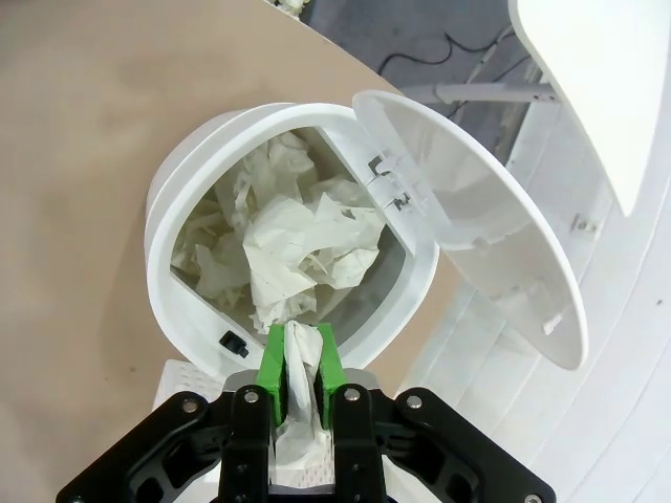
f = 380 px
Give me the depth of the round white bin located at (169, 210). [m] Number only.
0.127
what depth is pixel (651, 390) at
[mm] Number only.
854
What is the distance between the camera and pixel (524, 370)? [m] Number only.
1.242
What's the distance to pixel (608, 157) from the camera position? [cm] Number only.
52.9
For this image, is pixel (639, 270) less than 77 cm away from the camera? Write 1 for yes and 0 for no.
0
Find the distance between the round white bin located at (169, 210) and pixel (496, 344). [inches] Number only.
57.3
